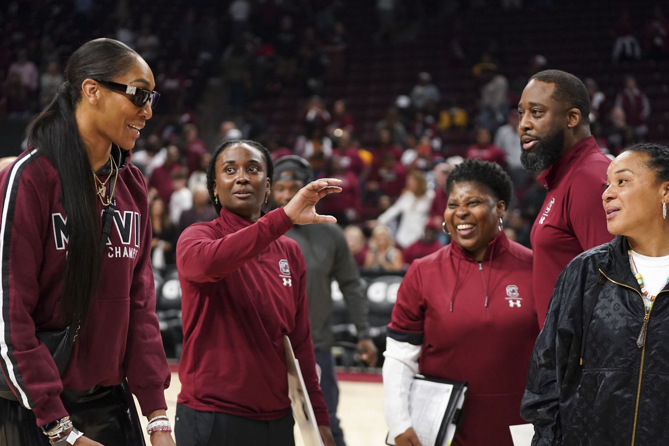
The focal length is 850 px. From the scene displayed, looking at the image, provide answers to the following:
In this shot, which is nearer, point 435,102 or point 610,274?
point 610,274

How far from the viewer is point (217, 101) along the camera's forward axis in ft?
56.3

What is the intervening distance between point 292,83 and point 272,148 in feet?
16.8

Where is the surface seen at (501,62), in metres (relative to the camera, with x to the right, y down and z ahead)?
(3.06, -2.94, 15.43)

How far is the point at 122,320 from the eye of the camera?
252 cm

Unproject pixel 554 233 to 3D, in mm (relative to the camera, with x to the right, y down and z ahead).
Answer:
(812, 40, 3117)

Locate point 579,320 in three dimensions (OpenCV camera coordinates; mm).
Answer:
(755, 300, 2602)

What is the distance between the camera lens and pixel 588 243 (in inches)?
118

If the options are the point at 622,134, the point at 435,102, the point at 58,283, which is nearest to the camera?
the point at 58,283

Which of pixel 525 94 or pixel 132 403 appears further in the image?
pixel 525 94

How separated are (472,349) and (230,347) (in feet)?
3.15

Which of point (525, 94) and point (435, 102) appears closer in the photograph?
point (525, 94)

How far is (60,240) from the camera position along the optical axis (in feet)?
7.70

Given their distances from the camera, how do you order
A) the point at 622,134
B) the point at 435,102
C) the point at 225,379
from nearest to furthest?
the point at 225,379 < the point at 622,134 < the point at 435,102

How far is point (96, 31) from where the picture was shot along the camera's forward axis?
18.6 metres

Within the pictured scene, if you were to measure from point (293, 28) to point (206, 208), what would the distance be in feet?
26.1

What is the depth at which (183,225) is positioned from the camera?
10968mm

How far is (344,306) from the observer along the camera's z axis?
8794mm

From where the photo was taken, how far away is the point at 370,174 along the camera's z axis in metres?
12.7

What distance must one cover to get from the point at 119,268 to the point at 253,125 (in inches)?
473

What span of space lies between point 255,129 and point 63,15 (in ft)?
22.8

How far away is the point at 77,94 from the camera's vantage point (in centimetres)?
246

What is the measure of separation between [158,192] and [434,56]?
694cm
